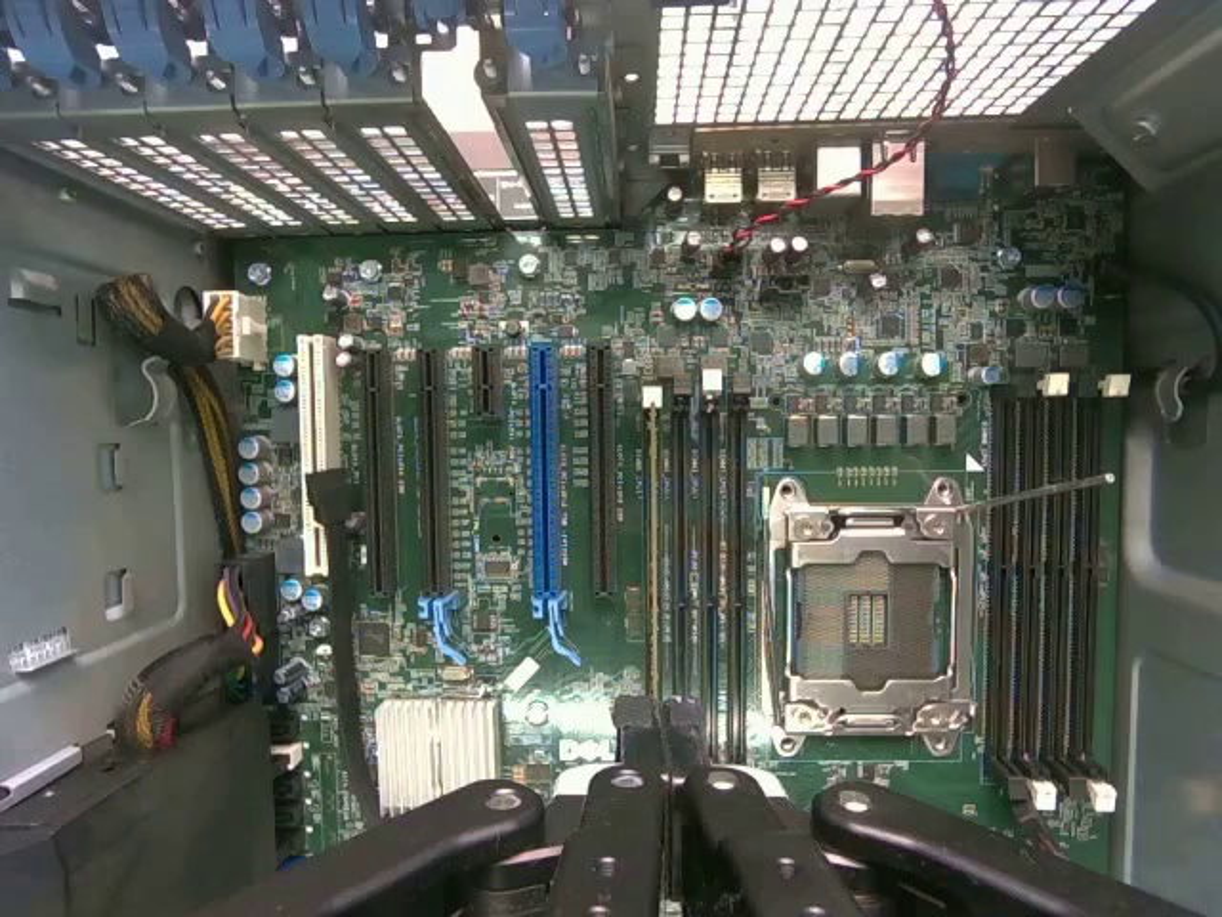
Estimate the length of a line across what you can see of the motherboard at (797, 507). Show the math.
Physical size ≈ 31.7 cm
Opposite edges: (244, 495), (1118, 514)
Apparent size = √((1118 − 244)² + (514 − 495)²) = 874 px
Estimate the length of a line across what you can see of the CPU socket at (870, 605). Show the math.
Physical size ≈ 8.3 cm
Opposite edges: (870, 507), (870, 734)
Apparent size = 734 − 507 = 227 px
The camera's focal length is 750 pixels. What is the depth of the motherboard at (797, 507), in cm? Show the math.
Depth = focal length × physical size / apparent size = 750 × 31.7 / 874 = 27.2 cm
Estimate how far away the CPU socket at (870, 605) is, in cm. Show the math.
Depth = focal length × physical size / apparent size = 750 × 8.3 / 227 = 27.4 cm
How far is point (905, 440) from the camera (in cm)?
26.6
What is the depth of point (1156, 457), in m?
0.26
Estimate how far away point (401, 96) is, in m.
0.16
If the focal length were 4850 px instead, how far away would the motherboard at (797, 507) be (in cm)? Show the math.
Depth = focal length × physical size / apparent size = 4850 × 31.7 / 874 = 175.9 cm
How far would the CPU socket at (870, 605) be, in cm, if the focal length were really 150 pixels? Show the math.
Depth = focal length × physical size / apparent size = 150 × 8.3 / 227 = 5.5 cm
